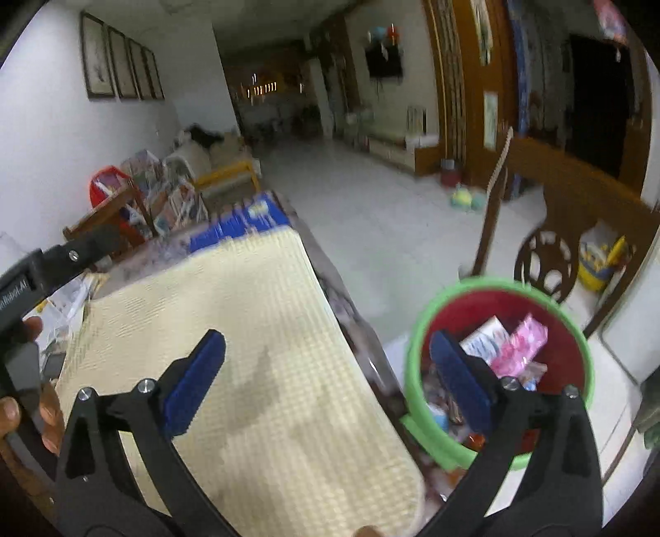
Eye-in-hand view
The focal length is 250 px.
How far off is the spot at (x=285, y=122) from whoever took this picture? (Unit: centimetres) 507 centimetres
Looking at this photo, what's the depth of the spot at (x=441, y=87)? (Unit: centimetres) 180 centimetres
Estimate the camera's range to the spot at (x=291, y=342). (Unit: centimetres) 34 centimetres
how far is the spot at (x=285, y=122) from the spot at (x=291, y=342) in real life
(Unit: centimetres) 578 centimetres
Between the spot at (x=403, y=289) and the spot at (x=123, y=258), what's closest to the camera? the spot at (x=123, y=258)
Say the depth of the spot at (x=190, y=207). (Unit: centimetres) 153 centimetres
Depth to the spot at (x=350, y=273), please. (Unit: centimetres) 152 centimetres
